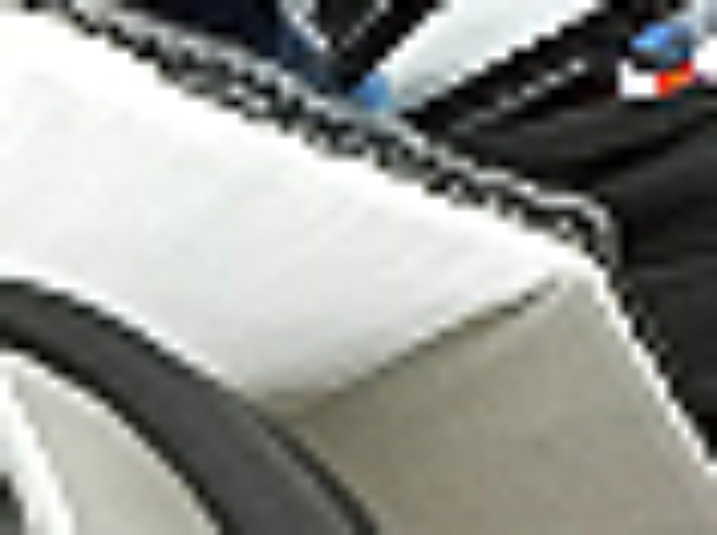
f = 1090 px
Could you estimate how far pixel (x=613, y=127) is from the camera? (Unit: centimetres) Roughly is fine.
159
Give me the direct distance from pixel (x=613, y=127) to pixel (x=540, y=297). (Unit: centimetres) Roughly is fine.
119
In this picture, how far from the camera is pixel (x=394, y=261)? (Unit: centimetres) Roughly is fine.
40
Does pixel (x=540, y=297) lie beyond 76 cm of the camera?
no
